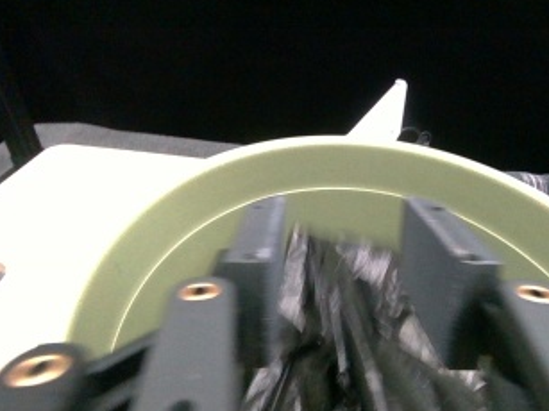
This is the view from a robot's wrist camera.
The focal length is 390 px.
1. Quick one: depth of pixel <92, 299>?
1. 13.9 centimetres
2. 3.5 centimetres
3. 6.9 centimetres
1
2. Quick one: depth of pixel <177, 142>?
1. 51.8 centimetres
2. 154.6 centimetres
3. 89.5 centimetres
2
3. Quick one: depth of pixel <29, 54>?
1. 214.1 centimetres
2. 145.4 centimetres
2
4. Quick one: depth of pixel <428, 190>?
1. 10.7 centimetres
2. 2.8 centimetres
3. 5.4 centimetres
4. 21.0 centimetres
4
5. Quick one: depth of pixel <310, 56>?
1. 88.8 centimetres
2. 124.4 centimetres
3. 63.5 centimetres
2
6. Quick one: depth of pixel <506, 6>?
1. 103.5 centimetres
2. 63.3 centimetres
1
